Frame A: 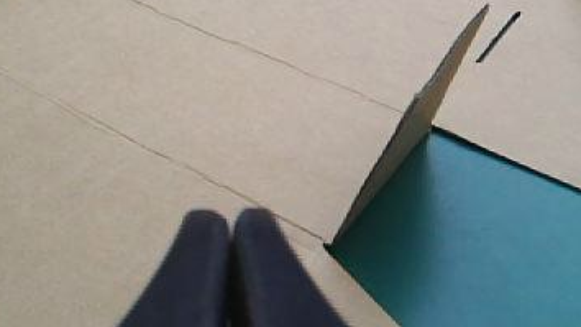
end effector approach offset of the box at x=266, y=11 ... 14.3 inches
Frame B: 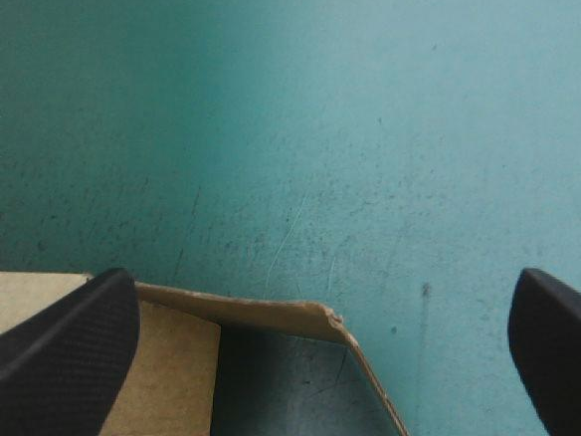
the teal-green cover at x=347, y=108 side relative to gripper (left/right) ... Right
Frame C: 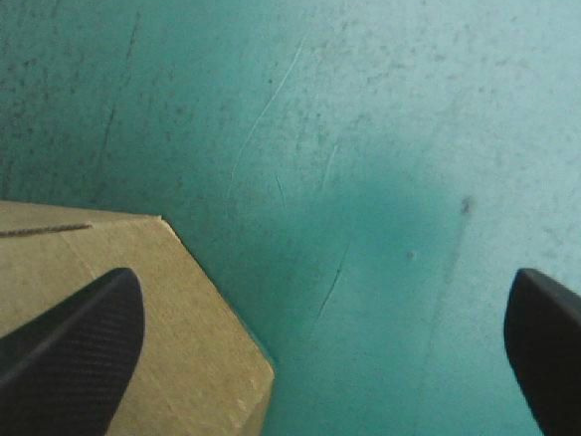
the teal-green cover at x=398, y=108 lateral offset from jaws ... Right by 1.5 inches
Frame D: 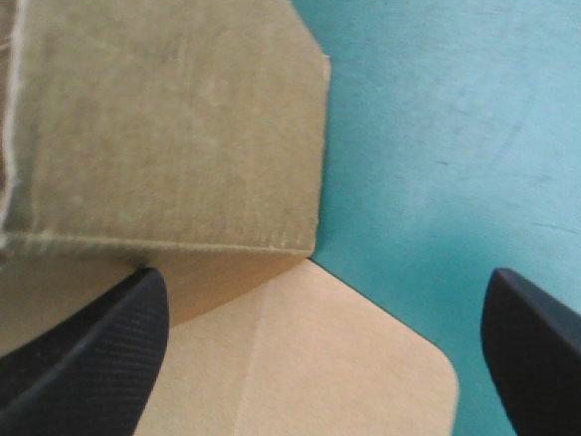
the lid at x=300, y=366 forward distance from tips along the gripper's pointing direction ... 3.7 inches
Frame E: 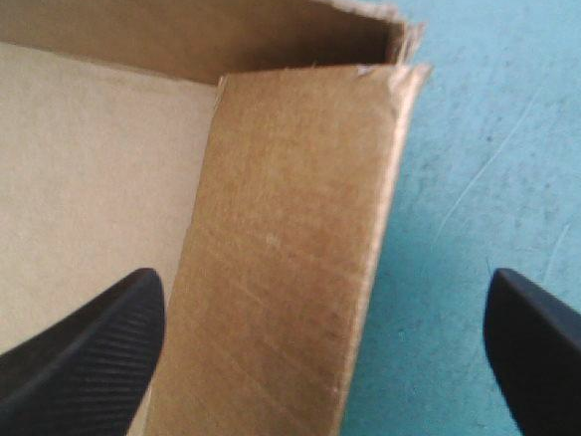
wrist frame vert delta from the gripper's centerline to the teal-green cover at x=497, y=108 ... Up by 0.9 inches
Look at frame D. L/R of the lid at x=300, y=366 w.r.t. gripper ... Left
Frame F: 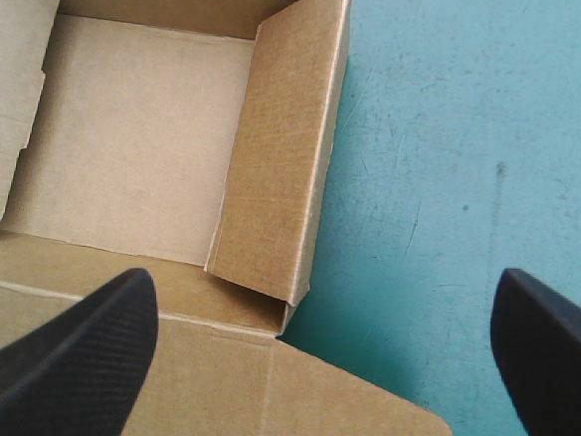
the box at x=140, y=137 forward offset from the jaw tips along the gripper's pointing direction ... 10.2 inches
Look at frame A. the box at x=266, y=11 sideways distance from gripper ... Right by 1.1 inches
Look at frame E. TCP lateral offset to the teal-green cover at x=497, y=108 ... Right by 3.0 inches
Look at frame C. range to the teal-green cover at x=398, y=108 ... 9.8 inches
